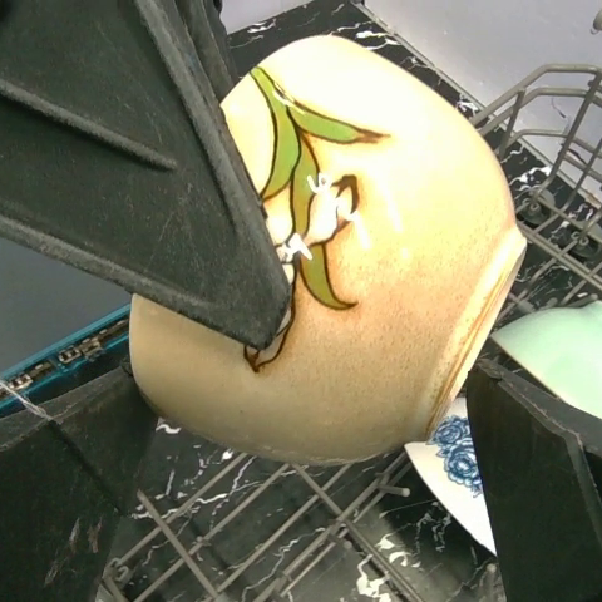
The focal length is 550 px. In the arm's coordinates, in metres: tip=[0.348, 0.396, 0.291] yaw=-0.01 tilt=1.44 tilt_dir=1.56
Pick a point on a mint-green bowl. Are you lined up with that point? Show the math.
Mint-green bowl: pixel (588, 364)
Spot straight below the gripper: (309, 370)
Gap right in the picture ~ 0.154 m
Gap up in the picture ~ 0.073 m
Picture right, in the arm's axes = (cos(yaw), sin(yaw)) = (cos(-0.01), sin(-0.01)) = (1.000, -0.010)
Picture up, in the arm's axes = (-sin(yaw), cos(yaw)) = (0.010, 1.000)
Move = gap right * picture right + gap up * picture up = 0.154 * (1.000, -0.010) + 0.073 * (0.010, 1.000) = (0.155, 0.071) m
New position = tip + move = (0.348, 0.396) + (0.155, 0.071) = (0.503, 0.467) m
Distance to move = sqrt(0.155**2 + 0.071**2) = 0.170 m
Lined up (within 0.02 m)? 0.170 >= 0.02, so no
